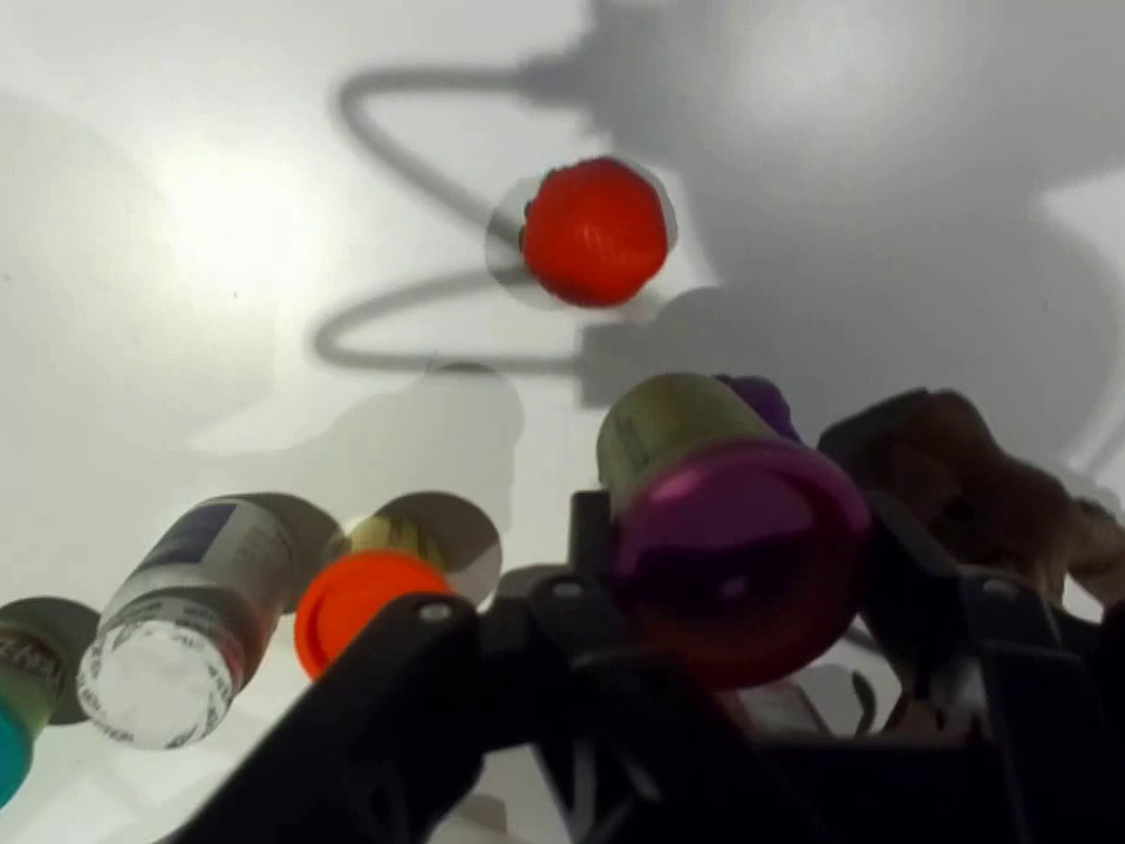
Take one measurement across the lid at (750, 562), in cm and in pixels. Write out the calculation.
True span ≈ 4.3 cm
Endpoints: (688, 457), (809, 661)
Apparent span = sqrt((809 - 688)^2 + (661 - 457)^2) = 237 px
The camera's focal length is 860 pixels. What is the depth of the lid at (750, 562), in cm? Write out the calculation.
Distance = focal length * true span / apparent span = 860 * 4.3 / 237 = 15.6 cm
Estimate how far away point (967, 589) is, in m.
0.12
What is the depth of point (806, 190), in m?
0.29
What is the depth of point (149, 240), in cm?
27.5
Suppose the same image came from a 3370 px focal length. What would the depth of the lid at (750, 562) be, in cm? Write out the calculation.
Distance = focal length * true span / apparent span = 3370 * 4.3 / 237 = 61.1 cm
